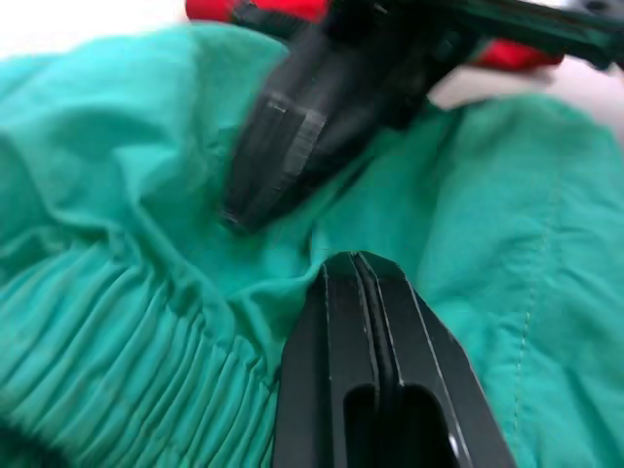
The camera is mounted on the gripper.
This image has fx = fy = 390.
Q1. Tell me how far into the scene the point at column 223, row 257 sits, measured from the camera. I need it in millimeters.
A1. 87

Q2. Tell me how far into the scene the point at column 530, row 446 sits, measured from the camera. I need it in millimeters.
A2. 70

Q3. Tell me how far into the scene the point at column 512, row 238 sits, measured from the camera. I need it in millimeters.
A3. 95

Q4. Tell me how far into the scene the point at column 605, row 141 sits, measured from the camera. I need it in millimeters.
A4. 112

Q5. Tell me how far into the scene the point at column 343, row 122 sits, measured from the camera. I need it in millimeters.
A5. 95

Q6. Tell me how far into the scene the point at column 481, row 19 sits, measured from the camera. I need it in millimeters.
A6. 100

